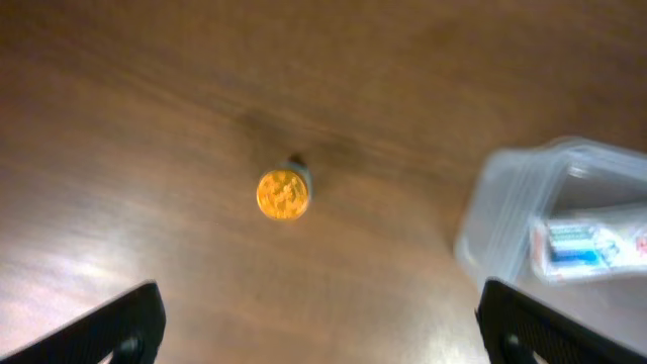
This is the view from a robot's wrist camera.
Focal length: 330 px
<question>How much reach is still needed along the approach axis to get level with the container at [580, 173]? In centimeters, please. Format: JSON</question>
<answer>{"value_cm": 19.3}</answer>
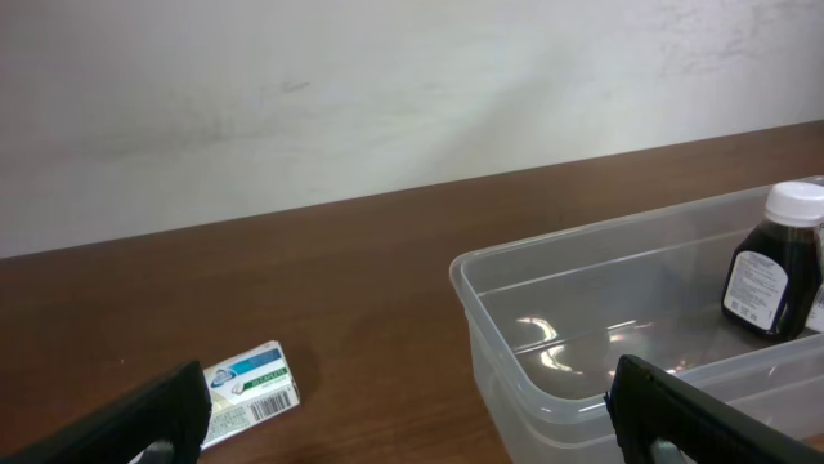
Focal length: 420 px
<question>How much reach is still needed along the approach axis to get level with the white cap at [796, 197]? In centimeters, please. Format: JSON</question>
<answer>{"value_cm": 18.2}</answer>
